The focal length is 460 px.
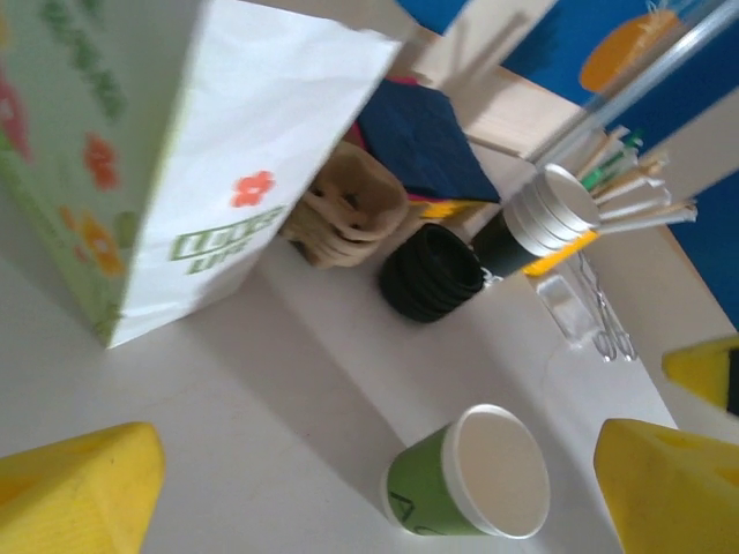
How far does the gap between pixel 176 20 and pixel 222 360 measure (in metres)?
0.263

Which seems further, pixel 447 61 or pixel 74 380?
pixel 447 61

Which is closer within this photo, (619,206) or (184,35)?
(184,35)

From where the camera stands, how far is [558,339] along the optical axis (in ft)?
2.084

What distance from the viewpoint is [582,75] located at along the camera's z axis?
78.7 cm

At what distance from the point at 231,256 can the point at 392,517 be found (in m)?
0.244

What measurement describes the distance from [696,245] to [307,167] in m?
0.741

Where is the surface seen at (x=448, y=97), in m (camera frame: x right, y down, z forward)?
(0.118, -0.271, 0.684)

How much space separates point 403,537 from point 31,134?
38.0 centimetres

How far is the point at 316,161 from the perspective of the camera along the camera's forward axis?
0.879 feet

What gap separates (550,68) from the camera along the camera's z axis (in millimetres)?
750

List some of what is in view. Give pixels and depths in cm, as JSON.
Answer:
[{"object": "takeout cups", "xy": [540, 217], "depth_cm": 49.4}]

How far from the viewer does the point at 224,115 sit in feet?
0.592

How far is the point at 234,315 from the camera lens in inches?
15.00

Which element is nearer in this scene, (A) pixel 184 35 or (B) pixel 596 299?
(A) pixel 184 35

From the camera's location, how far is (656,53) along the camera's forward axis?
769 millimetres

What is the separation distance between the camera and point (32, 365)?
0.285 metres

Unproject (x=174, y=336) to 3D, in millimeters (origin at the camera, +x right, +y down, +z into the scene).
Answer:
(-149, 46, 345)
